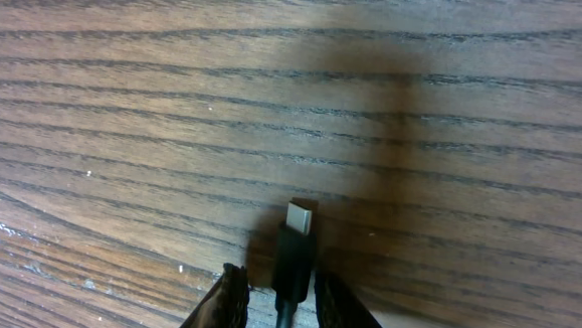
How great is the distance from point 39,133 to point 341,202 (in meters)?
0.10

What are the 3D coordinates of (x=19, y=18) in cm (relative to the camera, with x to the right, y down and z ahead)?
(-8.5, -4.6, 10.2)

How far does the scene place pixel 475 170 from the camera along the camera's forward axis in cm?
8.1

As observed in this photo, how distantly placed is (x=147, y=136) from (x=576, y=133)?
0.11 m

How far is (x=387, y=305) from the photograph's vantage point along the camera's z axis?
0.306ft

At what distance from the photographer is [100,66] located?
0.10m

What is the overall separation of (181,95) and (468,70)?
0.08 m

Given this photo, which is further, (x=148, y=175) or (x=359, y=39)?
(x=148, y=175)

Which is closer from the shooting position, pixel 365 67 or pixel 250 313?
pixel 365 67

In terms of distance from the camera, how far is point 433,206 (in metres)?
0.09

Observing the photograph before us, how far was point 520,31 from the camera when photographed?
0.07m

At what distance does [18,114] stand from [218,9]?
8.0cm

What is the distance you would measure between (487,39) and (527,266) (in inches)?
2.26

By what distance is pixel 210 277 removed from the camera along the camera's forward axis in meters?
0.10

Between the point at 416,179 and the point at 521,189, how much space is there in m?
0.03

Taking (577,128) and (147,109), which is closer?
(577,128)

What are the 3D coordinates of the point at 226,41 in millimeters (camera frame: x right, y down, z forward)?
(-17, -33, 89)

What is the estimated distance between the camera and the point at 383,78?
0.268 feet

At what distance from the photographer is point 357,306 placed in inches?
2.77

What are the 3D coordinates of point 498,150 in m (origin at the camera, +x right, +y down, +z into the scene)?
(0.050, -0.003, 0.079)

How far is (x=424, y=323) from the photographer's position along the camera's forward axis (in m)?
0.09
